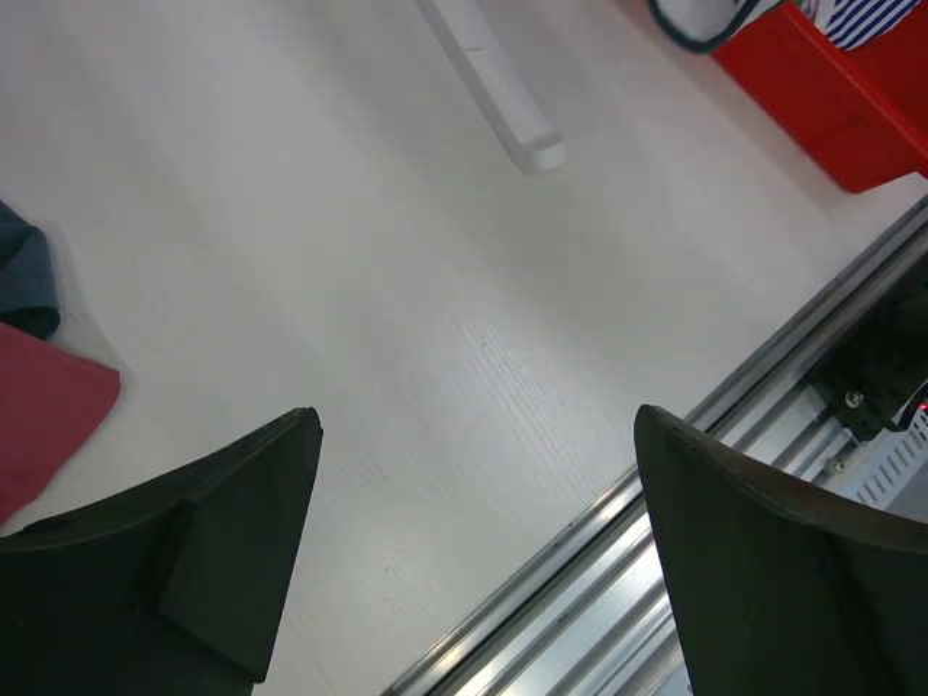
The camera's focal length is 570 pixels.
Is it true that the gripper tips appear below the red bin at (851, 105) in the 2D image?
yes
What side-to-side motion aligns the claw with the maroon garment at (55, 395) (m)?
left 0.206 metres
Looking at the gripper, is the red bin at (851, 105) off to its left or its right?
right
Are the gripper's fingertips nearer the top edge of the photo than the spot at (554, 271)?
no
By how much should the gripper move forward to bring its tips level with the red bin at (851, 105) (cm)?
32.2 centimetres
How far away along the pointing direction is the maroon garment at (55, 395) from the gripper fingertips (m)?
0.076 metres
